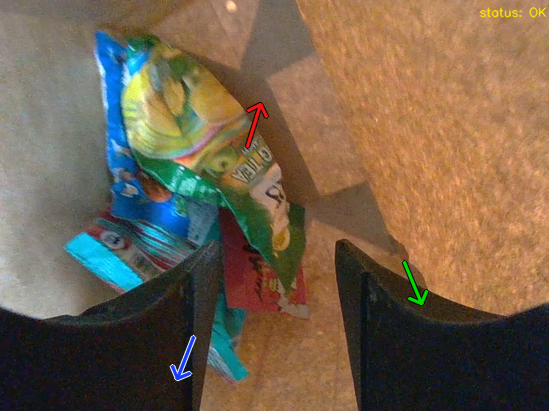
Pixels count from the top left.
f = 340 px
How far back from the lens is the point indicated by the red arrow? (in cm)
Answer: About 29.8 centimetres
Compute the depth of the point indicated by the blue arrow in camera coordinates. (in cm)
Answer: About 8.6 centimetres
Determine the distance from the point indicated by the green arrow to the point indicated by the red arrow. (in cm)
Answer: About 25.4 centimetres
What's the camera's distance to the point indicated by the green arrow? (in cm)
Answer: About 7.8 centimetres
